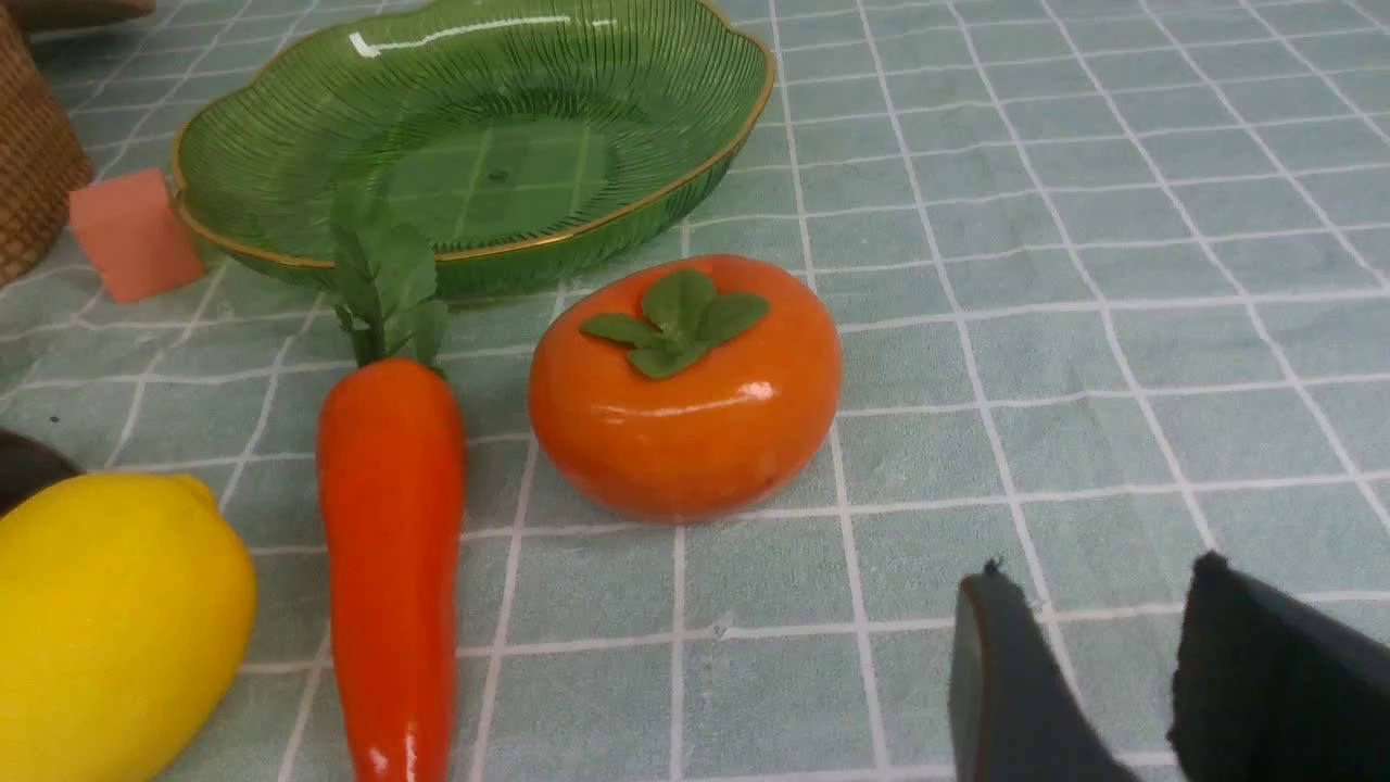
1. In the wrist camera image, does the persimmon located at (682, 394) need to be moved right or left to be at the basket located at (46, 164)?
A. left B. right
A. left
2. Is the persimmon too wide for gripper fingers that max out at 0.14 metres?
A. Yes B. No
B. No
3. quick one: does the carrot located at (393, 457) move right or left to get to the persimmon?
A. right B. left
A. right
4. Should the carrot go down or up in the frame in order to reach the basket located at (46, 164)?
A. up B. down
A. up
